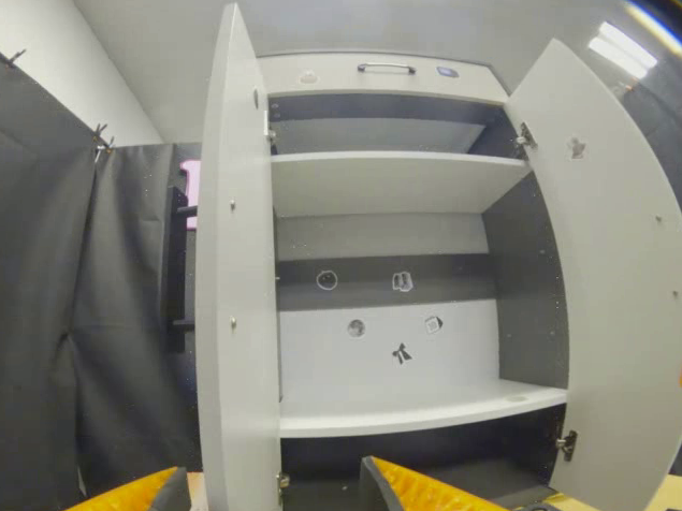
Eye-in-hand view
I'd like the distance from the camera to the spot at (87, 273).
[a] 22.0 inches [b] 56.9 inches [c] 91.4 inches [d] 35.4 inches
d
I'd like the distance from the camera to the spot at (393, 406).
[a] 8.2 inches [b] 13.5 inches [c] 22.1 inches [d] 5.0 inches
c
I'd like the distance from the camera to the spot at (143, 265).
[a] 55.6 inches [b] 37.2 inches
b
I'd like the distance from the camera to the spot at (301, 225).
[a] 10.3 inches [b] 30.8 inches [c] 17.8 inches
b
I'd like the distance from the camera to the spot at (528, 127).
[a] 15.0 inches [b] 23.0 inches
b
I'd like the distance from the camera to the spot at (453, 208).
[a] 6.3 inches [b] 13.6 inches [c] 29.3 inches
c
